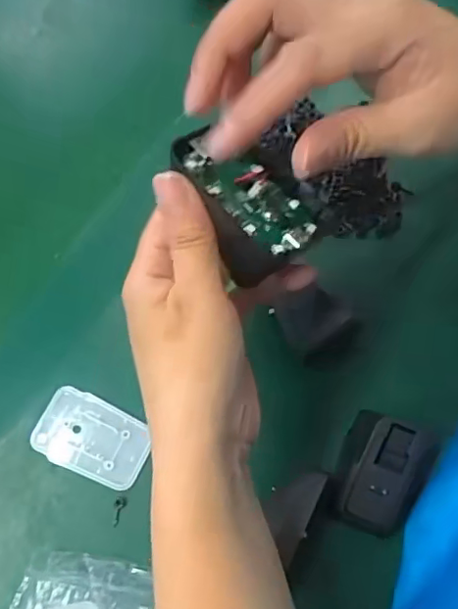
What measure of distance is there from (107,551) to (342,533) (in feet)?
0.445

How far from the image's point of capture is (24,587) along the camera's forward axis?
11.97 inches

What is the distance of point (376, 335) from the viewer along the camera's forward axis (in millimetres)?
357

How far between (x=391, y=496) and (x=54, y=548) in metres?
0.194

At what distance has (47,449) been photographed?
0.331m

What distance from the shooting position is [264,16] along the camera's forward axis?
21.7cm

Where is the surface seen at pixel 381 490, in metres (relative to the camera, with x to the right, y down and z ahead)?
(0.086, 0.106, 0.305)

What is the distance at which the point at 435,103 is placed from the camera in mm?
221

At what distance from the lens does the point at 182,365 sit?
217 mm

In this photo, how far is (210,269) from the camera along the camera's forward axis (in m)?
0.225

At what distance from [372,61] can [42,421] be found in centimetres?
26.2

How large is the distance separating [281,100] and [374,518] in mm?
223

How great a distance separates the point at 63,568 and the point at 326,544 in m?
0.150

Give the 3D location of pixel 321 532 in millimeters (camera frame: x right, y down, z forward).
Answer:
(52, 130, 304)

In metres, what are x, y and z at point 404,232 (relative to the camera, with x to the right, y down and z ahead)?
(0.120, -0.046, 0.388)

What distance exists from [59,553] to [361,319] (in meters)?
0.222

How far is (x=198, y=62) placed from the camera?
22.3 cm

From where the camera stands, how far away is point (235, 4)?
22.1 centimetres
